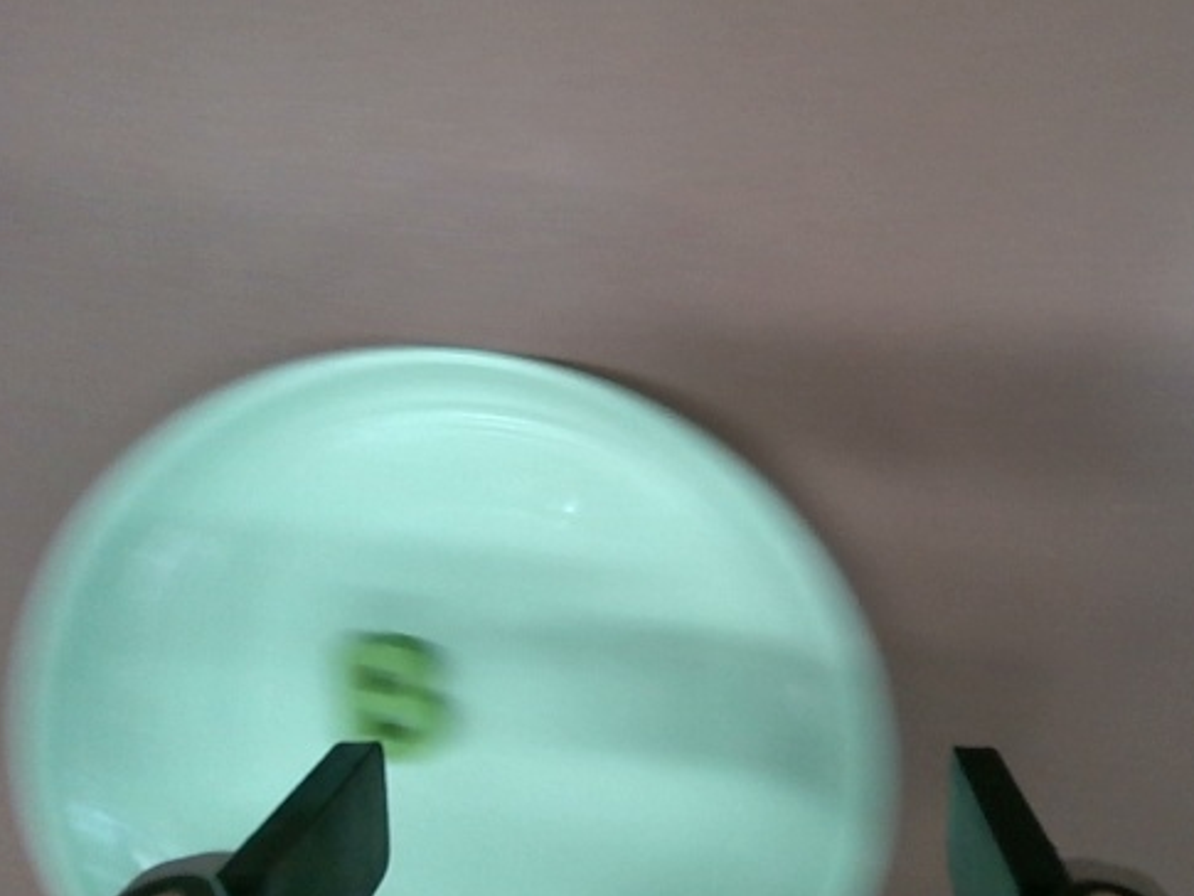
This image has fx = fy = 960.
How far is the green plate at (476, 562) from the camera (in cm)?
22.8
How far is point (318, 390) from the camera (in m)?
0.214
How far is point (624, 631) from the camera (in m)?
0.238
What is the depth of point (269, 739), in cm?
24.4
